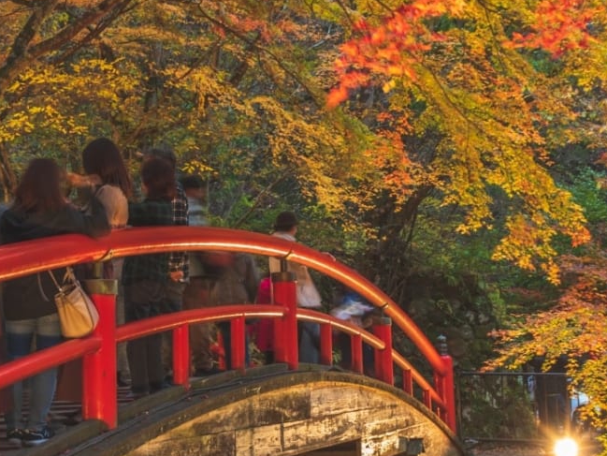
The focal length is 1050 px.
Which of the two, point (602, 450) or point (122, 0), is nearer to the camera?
point (122, 0)

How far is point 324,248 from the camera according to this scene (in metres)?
18.1

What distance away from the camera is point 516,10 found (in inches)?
347

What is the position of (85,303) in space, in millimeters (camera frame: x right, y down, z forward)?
(-1021, 354, 4887)

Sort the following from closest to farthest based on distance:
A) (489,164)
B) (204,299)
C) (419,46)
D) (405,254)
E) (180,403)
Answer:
1. (180,403)
2. (204,299)
3. (419,46)
4. (489,164)
5. (405,254)

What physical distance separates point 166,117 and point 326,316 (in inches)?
221

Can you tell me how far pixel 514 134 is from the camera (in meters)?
9.43

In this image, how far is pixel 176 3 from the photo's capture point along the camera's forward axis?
12.1 metres

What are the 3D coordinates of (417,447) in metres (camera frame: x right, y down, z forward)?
(1.02, 1.97, 9.51)

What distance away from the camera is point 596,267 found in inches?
577

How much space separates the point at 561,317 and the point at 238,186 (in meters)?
6.80

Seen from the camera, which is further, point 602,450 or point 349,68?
point 602,450

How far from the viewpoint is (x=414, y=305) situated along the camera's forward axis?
19.6 meters

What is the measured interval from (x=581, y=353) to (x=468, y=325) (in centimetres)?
690

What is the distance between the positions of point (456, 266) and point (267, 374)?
515 inches

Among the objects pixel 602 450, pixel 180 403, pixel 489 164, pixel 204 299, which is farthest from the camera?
pixel 602 450

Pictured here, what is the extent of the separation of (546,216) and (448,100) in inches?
94.7

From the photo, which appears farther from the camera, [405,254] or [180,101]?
[405,254]

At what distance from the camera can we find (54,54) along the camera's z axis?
445 inches

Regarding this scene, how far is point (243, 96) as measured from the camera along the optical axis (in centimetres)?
1334

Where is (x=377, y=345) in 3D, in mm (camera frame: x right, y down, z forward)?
(672, 1067, 9645)

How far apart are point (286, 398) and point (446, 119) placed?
3035mm

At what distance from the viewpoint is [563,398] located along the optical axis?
1660 cm
